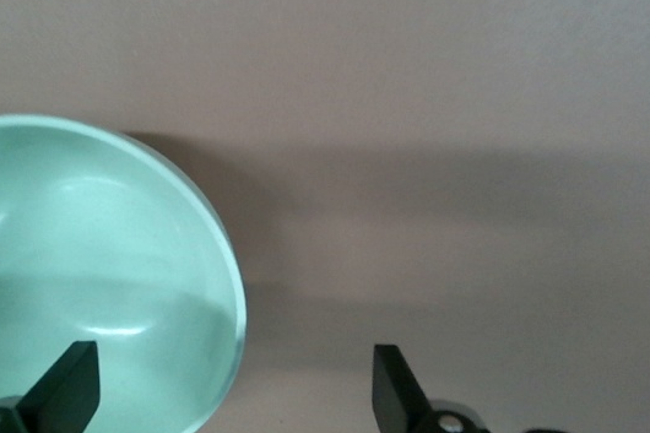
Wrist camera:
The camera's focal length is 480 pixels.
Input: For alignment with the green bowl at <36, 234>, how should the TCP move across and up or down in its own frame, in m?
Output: left 0.09 meters / up 0.03 meters
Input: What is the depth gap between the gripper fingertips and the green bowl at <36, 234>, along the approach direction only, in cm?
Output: around 5 centimeters
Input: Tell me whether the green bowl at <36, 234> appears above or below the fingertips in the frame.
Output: above
